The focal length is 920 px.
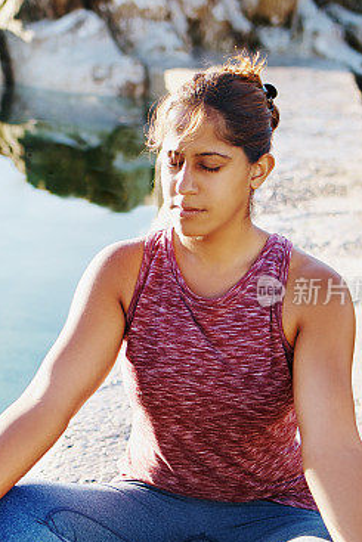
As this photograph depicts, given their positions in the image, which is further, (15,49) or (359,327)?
(15,49)

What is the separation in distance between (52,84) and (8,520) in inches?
348

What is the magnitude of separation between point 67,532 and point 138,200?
5139 mm

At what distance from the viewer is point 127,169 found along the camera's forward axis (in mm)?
7480

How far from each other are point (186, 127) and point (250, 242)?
0.93 ft

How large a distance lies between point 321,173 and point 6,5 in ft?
20.7

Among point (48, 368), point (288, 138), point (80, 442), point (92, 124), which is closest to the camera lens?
point (48, 368)

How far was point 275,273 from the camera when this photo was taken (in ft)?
6.28

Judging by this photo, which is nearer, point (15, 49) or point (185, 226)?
point (185, 226)

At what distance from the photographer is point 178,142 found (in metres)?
1.86

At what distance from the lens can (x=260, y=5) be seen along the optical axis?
10315 millimetres

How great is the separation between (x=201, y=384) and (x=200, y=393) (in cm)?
2

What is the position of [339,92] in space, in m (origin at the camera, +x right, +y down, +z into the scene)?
(1.25, -1.42, 7.52)

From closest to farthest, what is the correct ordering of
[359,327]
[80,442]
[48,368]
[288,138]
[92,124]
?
[48,368], [80,442], [359,327], [288,138], [92,124]

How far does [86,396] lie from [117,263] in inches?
11.2

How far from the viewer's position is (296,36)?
10208 mm

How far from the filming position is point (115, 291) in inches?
75.1

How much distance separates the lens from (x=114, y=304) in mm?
1905

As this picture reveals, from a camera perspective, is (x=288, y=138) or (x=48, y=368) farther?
(x=288, y=138)

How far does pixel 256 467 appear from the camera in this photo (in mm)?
1939

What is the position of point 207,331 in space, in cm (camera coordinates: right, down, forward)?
(5, 12, 189)

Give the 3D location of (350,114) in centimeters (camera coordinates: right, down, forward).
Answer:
(118, -110, 661)

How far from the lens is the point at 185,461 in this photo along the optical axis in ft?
6.36
